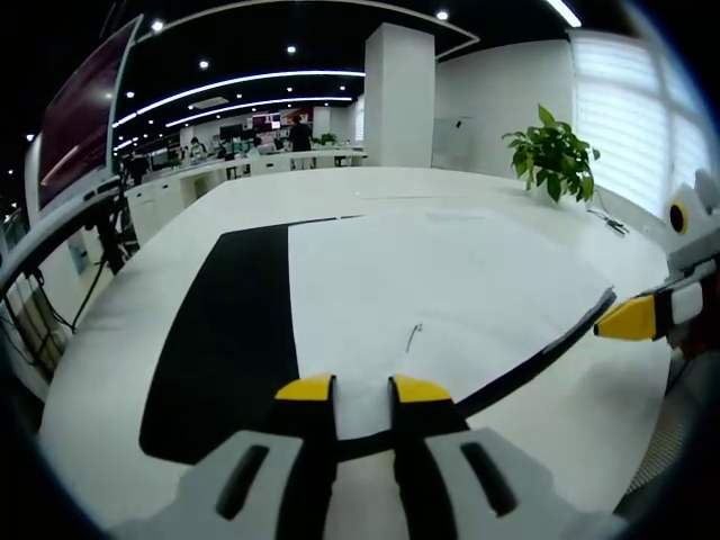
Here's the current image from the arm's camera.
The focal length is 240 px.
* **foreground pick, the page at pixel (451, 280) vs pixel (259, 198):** page at pixel (451, 280)
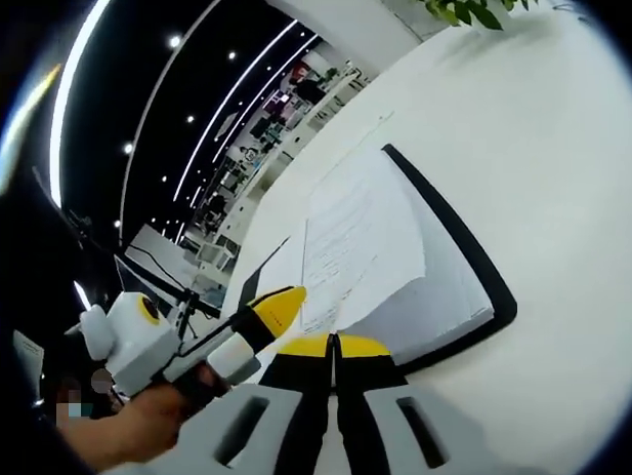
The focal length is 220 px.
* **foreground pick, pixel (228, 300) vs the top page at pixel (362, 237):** top page at pixel (362, 237)
